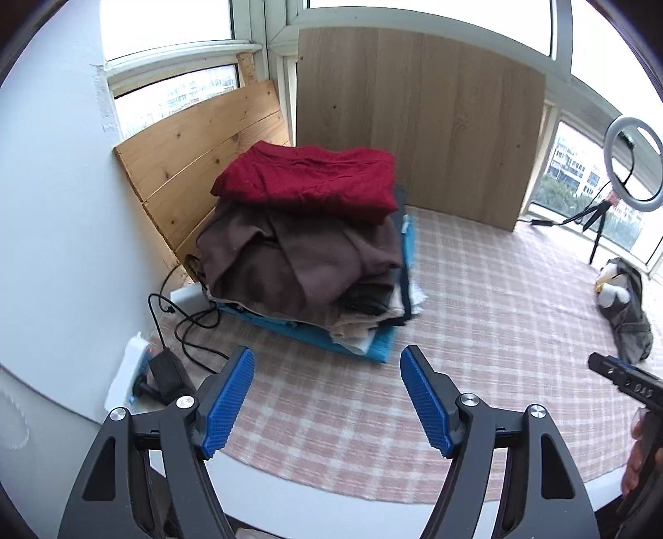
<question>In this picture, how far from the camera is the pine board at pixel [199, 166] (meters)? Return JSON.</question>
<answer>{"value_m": 0.35}</answer>
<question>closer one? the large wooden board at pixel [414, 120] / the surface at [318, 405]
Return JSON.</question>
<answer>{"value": "surface at [318, 405]"}</answer>
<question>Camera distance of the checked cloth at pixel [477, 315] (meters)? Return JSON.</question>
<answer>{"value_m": 0.34}</answer>
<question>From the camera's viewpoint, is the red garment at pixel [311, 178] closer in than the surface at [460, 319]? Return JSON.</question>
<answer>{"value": true}</answer>
